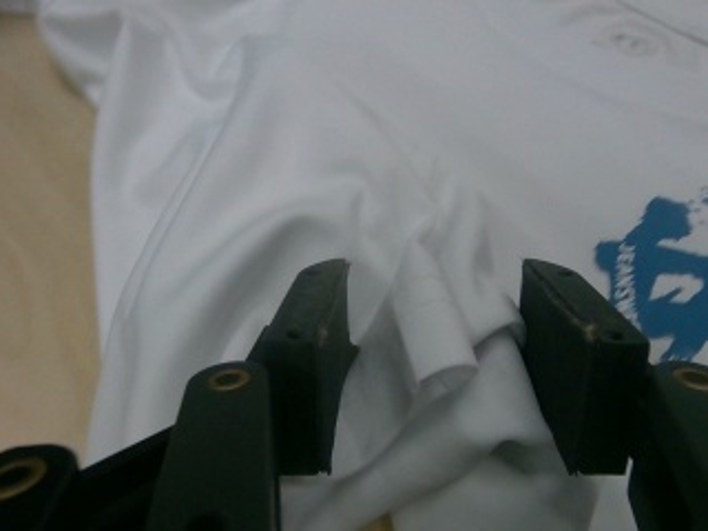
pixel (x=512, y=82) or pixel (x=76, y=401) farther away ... pixel (x=512, y=82)
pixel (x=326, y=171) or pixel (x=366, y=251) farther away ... pixel (x=326, y=171)
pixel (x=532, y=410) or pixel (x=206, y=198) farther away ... pixel (x=206, y=198)
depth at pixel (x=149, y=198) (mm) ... 151
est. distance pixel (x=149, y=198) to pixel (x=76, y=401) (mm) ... 61
